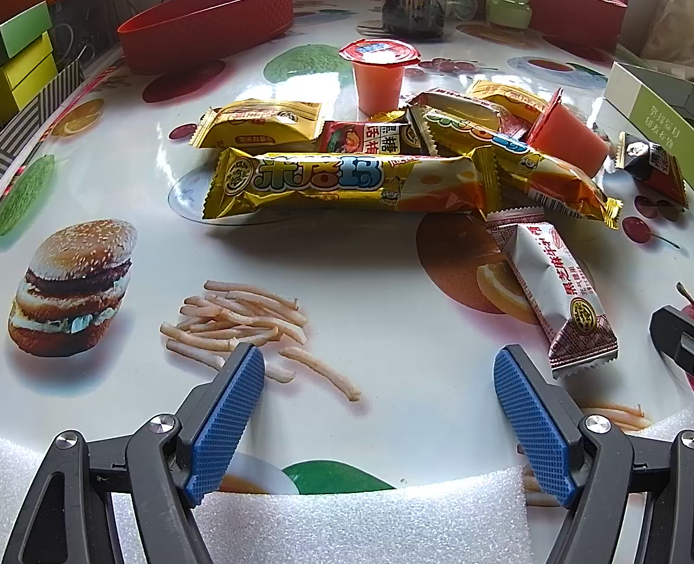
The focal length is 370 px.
The depth of the long yellow packet at <349, 184> is 14.6 cm.
The spot at pixel <591, 458> lies at roughly 6.2 cm from the camera.
Along the camera's viewing axis, the counter at <409, 308> is 13.5 cm out.
From the long yellow packet at <349, 184> to the counter at <409, 308> it is 5.6 cm.
Comparing the spot at pixel <118, 426> with the spot at pixel <303, 109>, the nearer to the camera is the spot at pixel <118, 426>.
The spot at pixel <646, 60> appears at a camera distance of 44.0 cm.
